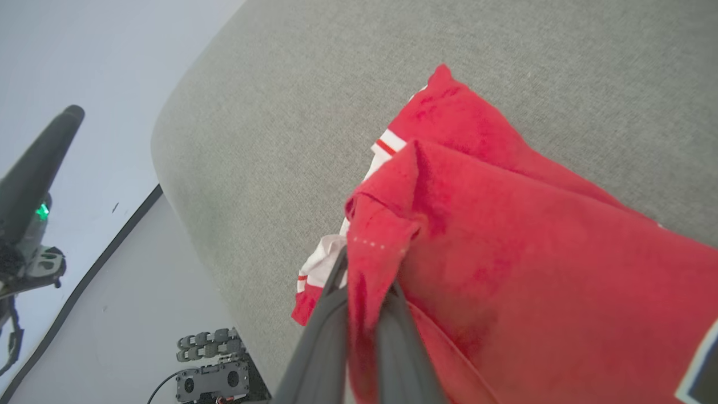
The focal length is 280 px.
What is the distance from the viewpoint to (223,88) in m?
0.326

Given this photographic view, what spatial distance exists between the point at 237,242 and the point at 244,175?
0.066 meters

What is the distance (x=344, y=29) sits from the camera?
10.95 inches

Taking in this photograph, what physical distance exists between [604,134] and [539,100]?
0.042 metres

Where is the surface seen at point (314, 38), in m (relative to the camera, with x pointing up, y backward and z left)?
(0.169, -0.290, 0.046)

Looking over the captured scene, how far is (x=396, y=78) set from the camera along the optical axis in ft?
0.764

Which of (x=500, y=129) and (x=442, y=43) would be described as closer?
(x=500, y=129)

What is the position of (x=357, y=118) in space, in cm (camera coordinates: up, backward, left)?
(7.0, -23.6, 0.1)

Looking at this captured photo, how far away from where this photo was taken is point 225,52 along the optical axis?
0.347 meters

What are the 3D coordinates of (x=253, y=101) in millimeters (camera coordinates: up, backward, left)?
(106, -297, 111)

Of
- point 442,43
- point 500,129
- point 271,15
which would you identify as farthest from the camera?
point 271,15

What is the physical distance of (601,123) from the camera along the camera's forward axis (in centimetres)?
16.3

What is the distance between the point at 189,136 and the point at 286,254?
0.213 metres

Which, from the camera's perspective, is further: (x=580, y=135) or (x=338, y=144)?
(x=338, y=144)

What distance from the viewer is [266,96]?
290 millimetres

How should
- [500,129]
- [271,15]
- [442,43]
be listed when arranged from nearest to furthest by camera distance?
[500,129] → [442,43] → [271,15]

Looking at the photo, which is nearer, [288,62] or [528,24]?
[528,24]

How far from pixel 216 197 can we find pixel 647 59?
360 mm

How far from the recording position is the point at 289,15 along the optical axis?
0.325 metres

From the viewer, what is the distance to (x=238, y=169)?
0.282 metres

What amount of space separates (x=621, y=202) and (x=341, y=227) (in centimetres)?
16.7

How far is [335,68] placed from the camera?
0.264 m

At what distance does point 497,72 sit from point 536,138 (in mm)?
60
